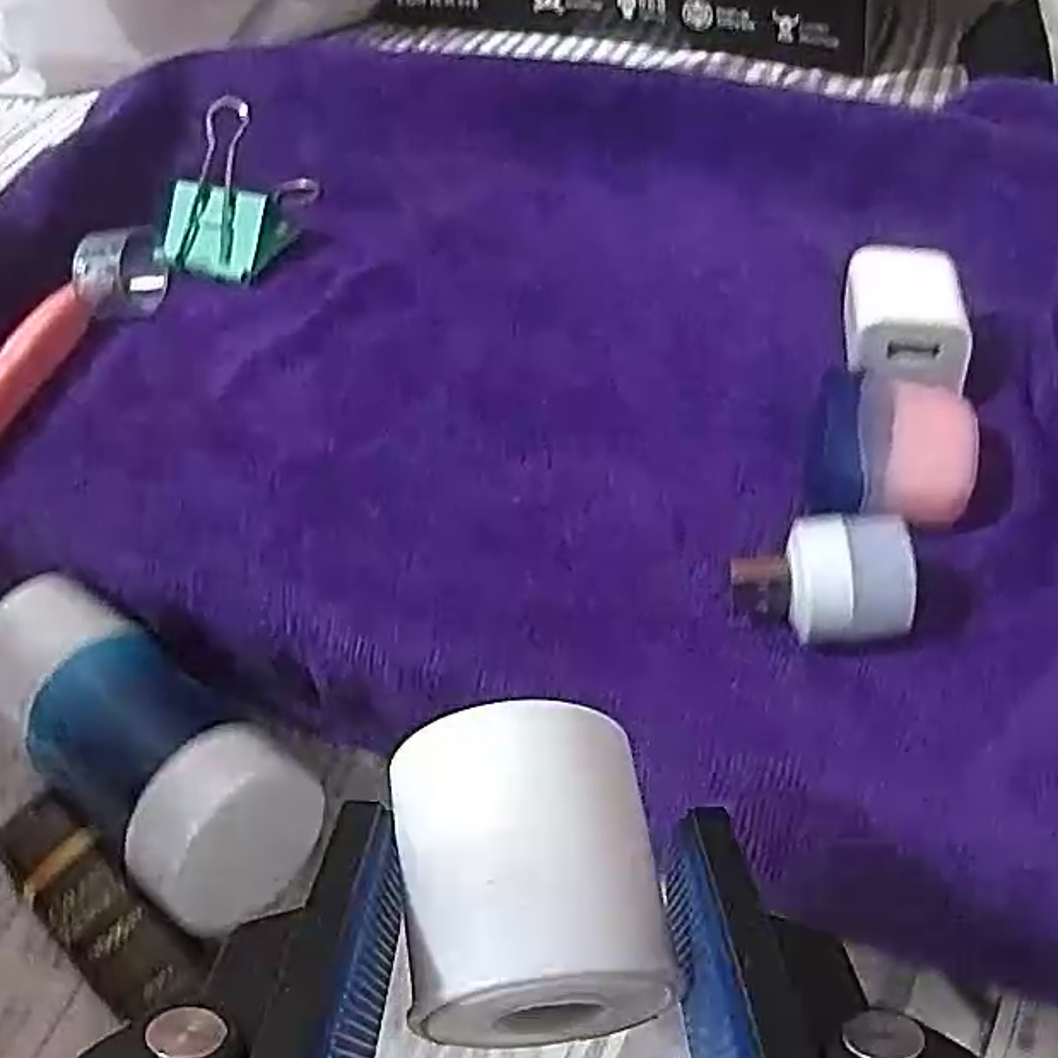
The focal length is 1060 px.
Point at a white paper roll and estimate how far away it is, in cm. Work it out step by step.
Pixel: (523, 865)
Edges: (408, 884), (655, 860)
Apparent span = √((655 − 408)² + (884 − 860)²) = 248 px
True span ≈ 2.6 cm
Distance = focal length × true span / apparent span = 1060 × 2.6 / 248 = 11.1 cm
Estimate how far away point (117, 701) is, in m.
0.177
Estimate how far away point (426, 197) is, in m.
0.316
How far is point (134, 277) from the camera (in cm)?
29.6
